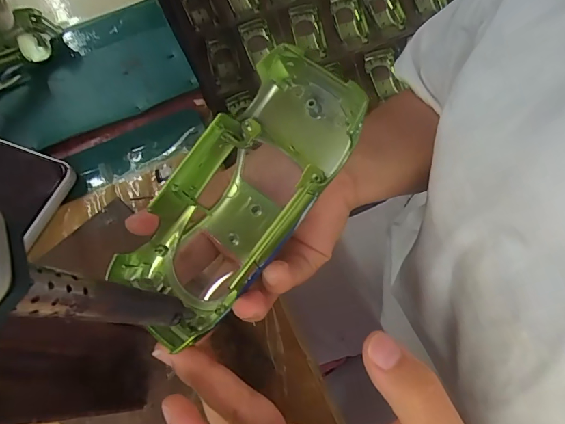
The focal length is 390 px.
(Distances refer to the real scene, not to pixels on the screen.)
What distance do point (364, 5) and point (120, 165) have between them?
0.599m

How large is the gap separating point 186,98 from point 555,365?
0.285 metres

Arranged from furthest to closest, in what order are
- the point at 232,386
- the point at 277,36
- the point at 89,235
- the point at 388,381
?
the point at 277,36, the point at 89,235, the point at 232,386, the point at 388,381

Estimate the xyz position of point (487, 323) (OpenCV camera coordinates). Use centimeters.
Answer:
(10.8, 5.9, 20.1)

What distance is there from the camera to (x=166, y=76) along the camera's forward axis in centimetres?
31.6

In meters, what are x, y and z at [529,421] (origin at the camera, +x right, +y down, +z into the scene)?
(0.114, 0.096, 0.174)

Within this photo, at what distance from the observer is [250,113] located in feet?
0.590

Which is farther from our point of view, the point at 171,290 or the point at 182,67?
the point at 182,67

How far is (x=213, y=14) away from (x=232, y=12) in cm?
3.6

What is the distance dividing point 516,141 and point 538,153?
0.014 meters

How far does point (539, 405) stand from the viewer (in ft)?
0.560

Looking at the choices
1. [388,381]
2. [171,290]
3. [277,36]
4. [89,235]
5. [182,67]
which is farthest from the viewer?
[277,36]

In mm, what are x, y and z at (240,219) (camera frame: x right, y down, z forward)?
(-20, 4, 192)

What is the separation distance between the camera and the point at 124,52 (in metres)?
0.328

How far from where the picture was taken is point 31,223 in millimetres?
261

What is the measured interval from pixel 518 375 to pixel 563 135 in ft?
0.371

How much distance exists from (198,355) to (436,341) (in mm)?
169

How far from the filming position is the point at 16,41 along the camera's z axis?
0.345 m

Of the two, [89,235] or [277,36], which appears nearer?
[89,235]

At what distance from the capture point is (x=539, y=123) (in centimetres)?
17.5

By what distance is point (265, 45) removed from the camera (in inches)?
27.44

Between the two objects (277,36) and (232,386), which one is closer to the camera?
(232,386)

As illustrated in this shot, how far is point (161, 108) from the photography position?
0.997 ft
